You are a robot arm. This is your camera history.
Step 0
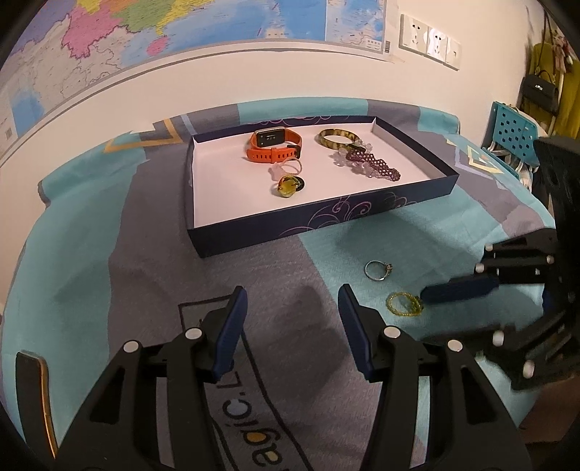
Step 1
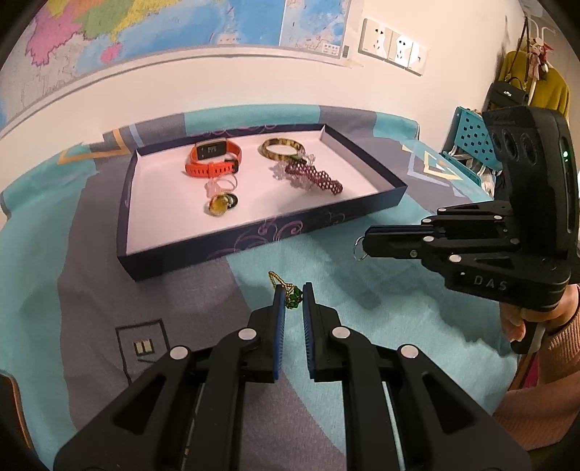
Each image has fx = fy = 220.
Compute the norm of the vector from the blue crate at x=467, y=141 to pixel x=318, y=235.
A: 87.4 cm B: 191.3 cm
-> A
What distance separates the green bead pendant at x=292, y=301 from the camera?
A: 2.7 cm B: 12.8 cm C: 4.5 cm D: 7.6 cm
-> B
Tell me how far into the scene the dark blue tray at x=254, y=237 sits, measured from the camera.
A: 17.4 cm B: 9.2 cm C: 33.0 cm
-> A
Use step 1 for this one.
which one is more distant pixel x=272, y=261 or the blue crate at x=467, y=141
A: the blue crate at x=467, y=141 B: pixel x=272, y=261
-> A
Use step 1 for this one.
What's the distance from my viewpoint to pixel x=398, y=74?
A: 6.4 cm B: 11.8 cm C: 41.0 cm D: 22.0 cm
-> C
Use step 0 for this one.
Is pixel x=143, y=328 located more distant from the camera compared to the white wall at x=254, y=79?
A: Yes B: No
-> B
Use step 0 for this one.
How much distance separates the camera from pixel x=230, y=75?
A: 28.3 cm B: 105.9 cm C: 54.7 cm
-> A
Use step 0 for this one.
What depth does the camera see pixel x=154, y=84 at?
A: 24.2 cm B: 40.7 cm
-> A
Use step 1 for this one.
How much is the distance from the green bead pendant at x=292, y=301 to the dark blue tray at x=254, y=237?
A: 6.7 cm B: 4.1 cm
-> A
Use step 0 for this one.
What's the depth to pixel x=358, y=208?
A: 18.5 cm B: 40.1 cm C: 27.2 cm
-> A
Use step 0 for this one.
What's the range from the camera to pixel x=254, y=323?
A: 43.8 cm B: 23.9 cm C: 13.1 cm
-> C
